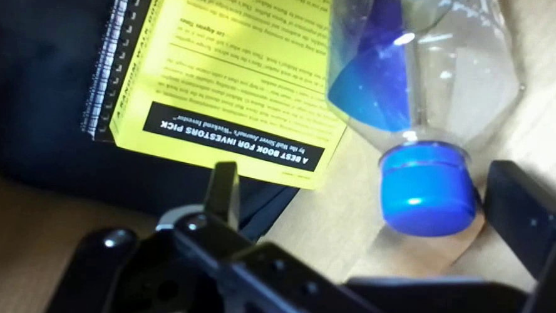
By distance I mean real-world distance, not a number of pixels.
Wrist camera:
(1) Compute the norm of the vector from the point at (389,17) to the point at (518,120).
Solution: 0.062 metres or so.
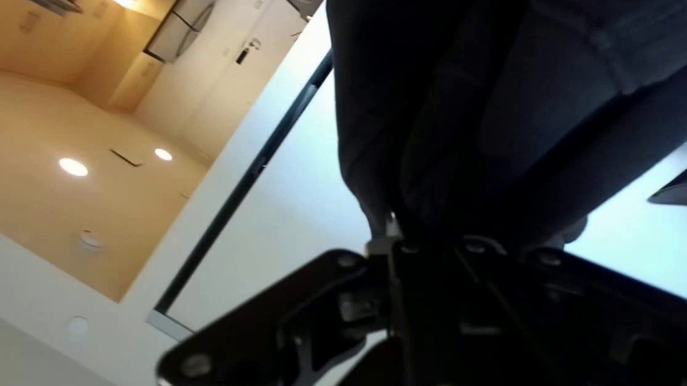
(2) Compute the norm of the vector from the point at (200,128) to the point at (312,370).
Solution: 4.586 metres or so.
